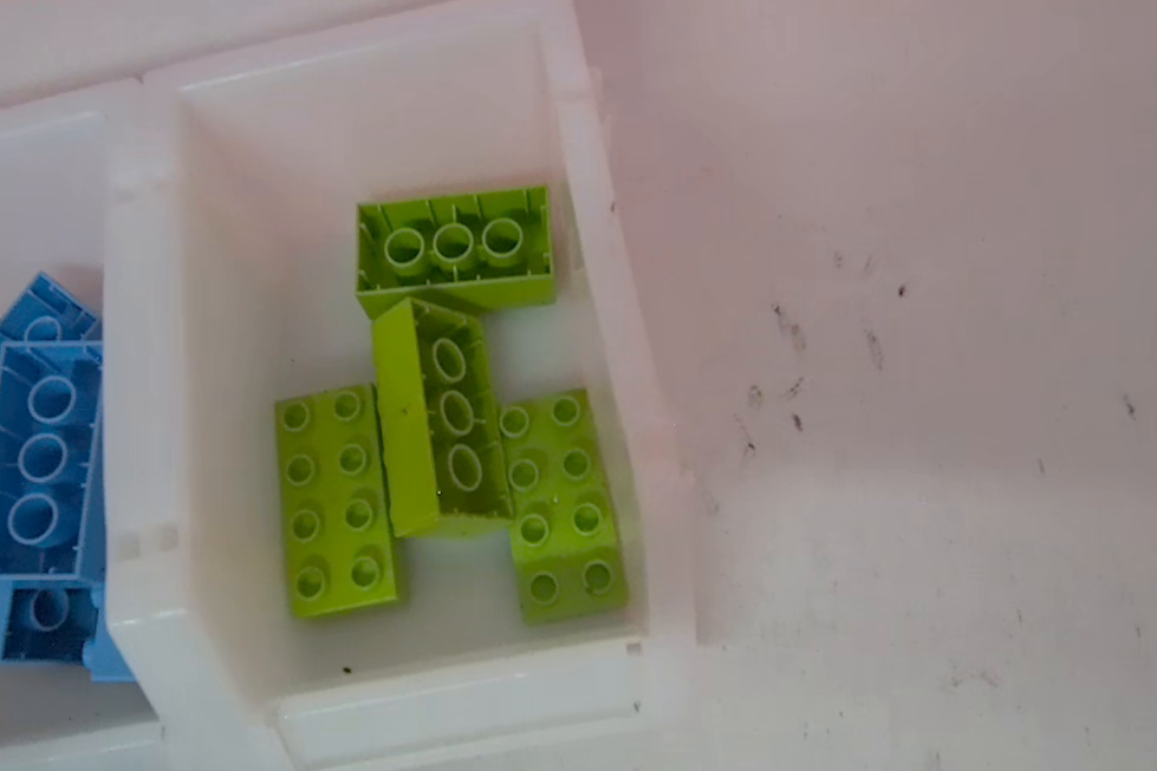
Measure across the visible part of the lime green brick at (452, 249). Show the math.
Real size ≈ 3.8 cm
Edge pixels: (448, 195), (457, 306)
Size in the image = √((457 − 448)² + (306 − 195)²) = 111 px
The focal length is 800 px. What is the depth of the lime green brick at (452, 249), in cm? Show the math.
Distance = focal length × real size / size in the image = 800 × 3.8 / 111 = 27.4 cm
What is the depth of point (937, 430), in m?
0.247
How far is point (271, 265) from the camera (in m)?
0.271
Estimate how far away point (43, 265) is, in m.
0.271
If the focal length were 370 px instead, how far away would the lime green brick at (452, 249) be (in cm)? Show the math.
Distance = focal length × real size / size in the image = 370 × 3.8 / 111 = 12.7 cm
